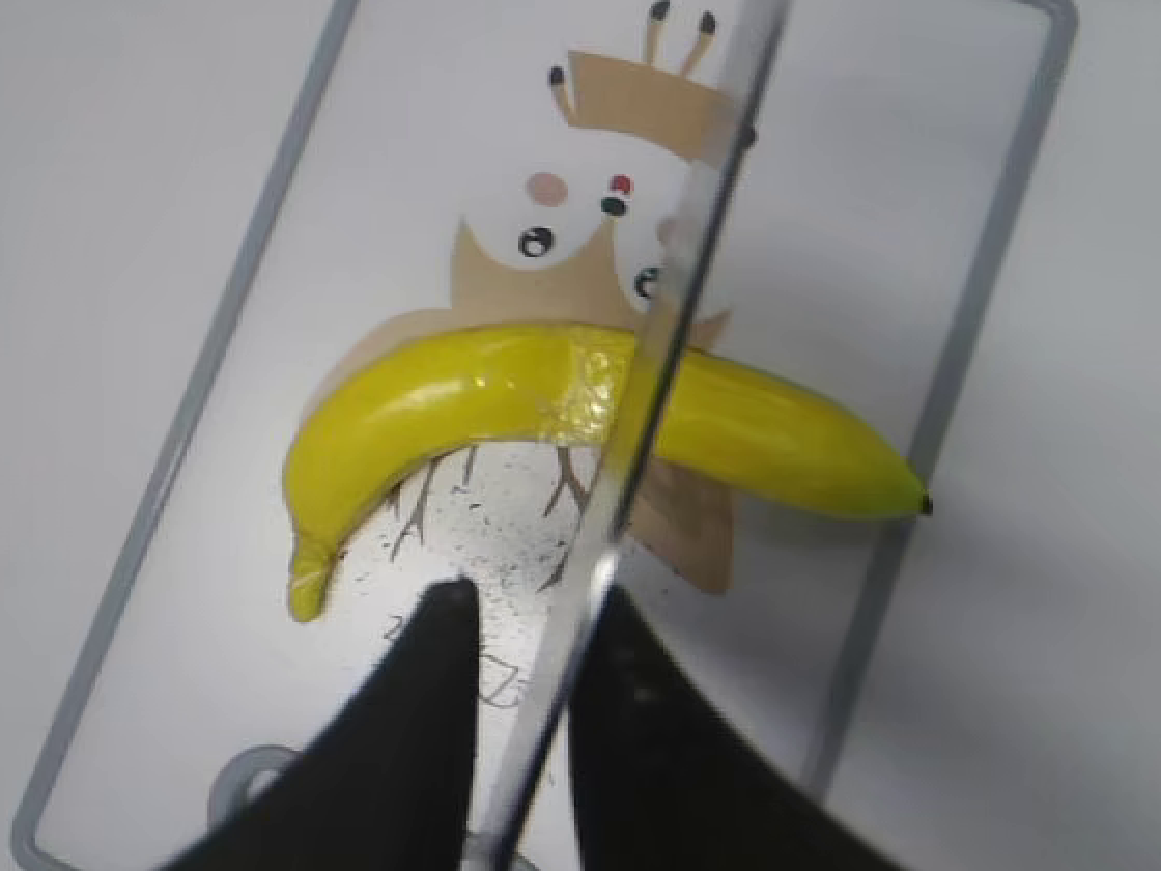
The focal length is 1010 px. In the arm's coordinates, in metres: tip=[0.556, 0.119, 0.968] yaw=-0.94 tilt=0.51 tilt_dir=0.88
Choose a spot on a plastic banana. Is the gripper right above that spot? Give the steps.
Plastic banana: at (444, 392)
Where the gripper would land: (599, 583)
Gap right in the image ≈ -0.041 m
Gap up in the image ≈ 0.052 m
Image right, in the arm's axes = (cos(yaw), sin(yaw)) = (cos(-0.94), sin(-0.94)) = (0.590, -0.808)
Image up, in the arm's axes = (-sin(yaw), cos(yaw)) = (0.808, 0.590)
Move = gap right × image right + gap up × image up = -0.041 × (0.590, -0.808) + 0.052 × (0.808, 0.590) = (0.018, 0.064) m
Target = tip + move = (0.556, 0.119) + (0.018, 0.064) = (0.574, 0.183) m
Length of the move = √(0.018² + 0.064²) = 0.066 m
Lined up (within 0.02 m)? 0.066 ≥ 0.02, so no
